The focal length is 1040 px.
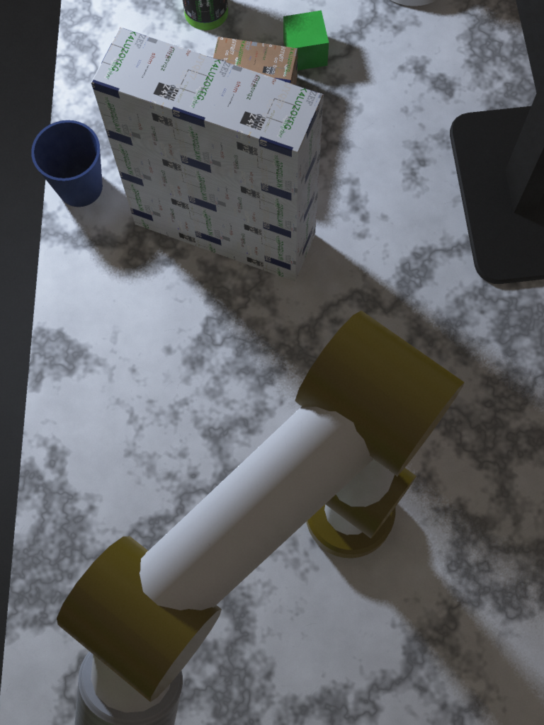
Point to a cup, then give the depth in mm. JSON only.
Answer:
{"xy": [69, 159], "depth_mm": 1215}

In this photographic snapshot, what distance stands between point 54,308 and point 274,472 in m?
0.625

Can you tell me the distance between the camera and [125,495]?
3.643 ft

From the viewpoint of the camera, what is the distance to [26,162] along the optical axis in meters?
2.232

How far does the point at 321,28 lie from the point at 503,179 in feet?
0.919

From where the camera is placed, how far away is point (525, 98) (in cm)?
125.7

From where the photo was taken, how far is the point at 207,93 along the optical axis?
3.055 feet

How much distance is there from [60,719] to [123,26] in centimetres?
81.6

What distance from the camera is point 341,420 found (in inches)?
24.13

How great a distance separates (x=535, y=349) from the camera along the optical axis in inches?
45.51

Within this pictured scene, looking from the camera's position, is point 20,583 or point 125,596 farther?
point 20,583

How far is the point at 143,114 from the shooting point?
954 millimetres

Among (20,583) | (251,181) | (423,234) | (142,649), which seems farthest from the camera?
(423,234)

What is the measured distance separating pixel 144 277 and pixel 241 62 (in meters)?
0.275

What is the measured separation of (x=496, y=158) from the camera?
4.004 ft

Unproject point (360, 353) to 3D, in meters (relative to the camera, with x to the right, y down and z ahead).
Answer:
(0.052, -0.005, 0.608)

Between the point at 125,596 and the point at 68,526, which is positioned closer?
the point at 125,596

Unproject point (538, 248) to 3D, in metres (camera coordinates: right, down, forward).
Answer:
(0.303, -0.130, 1.184)

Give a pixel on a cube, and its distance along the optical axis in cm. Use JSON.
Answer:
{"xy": [307, 38], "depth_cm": 123.4}
